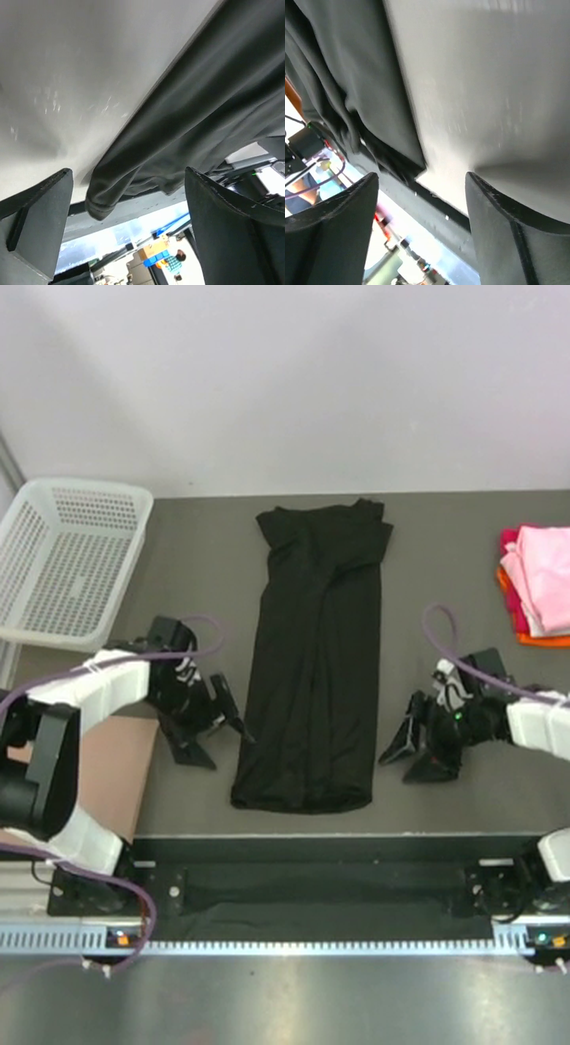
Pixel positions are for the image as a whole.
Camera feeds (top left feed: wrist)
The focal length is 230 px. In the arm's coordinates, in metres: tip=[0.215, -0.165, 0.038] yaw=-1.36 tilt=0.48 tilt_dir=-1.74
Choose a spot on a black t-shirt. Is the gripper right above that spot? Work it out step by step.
Black t-shirt: pixel (200, 113)
Going straight down, the gripper lands at: (110, 139)
Gap right in the picture ≈ 0.058 m
Gap up in the picture ≈ 0.017 m
Picture right, in the arm's axes = (cos(yaw), sin(yaw)) = (cos(-1.36), sin(-1.36)) = (0.209, -0.978)
Picture up, in the arm's axes = (-sin(yaw), cos(yaw)) = (0.978, 0.209)
Move = gap right · picture right + gap up · picture up = 0.058 · (0.209, -0.978) + 0.017 · (0.978, 0.209) = (0.029, -0.053) m
New position = tip + move = (0.215, -0.165) + (0.029, -0.053) = (0.244, -0.218) m
Length of the move = √(0.029² + (-0.053)²) = 0.060 m
Lined up (within 0.02 m)? 0.060 ≥ 0.02, so no
